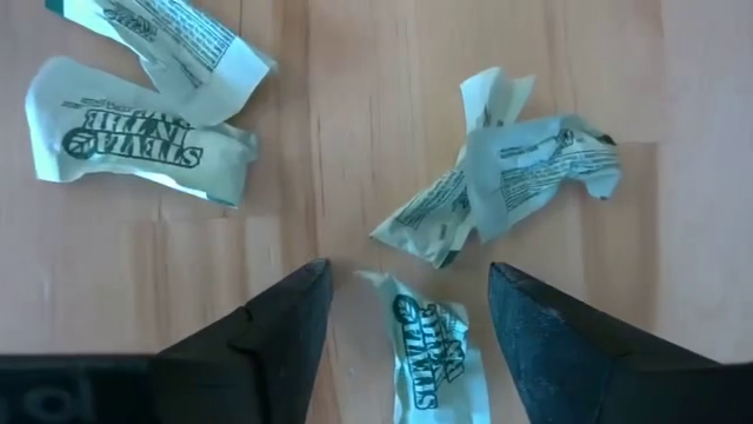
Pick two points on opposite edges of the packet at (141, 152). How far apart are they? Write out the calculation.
Real size ~ 5.6 cm
Edges: (26, 108), (242, 192)
Size in pixels = sqrt((242 - 26)**2 + (192 - 108)**2) = 232 px
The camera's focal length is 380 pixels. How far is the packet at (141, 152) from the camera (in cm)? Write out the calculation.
Depth = focal length * real size / size in pixels = 380 * 5.6 / 232 = 9.2 cm
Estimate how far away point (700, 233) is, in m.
0.13
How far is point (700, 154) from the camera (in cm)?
12.9
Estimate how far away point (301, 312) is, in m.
0.08
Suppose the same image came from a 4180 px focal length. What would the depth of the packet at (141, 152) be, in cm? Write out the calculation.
Depth = focal length * real size / size in pixels = 4180 * 5.6 / 232 = 100.9 cm
